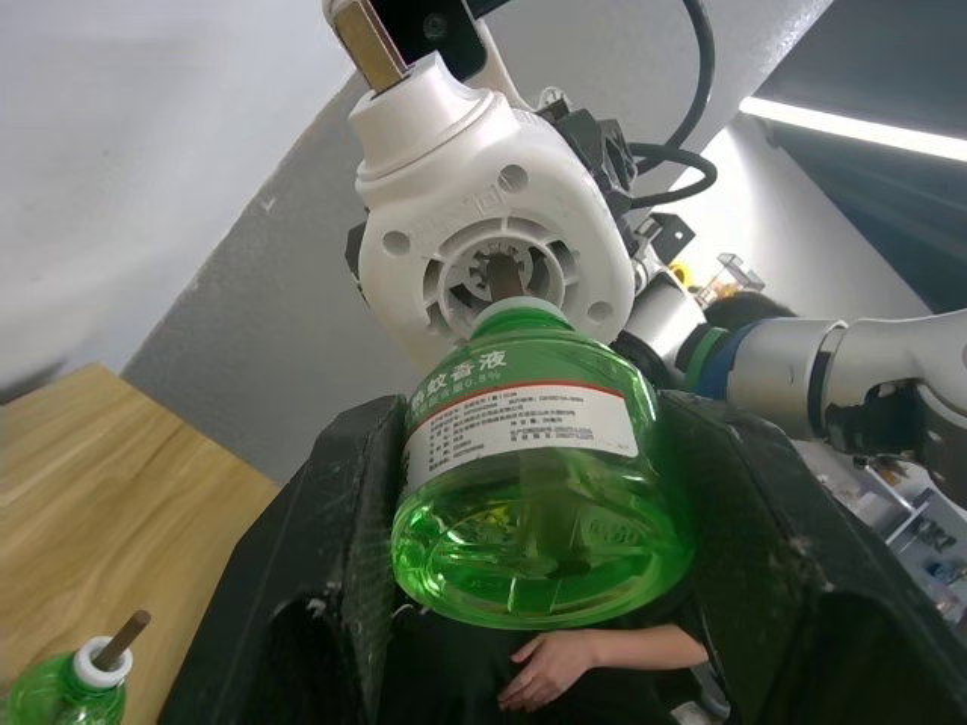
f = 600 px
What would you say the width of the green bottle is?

0.034 m

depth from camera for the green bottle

0.074 m

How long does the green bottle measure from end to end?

0.053 m

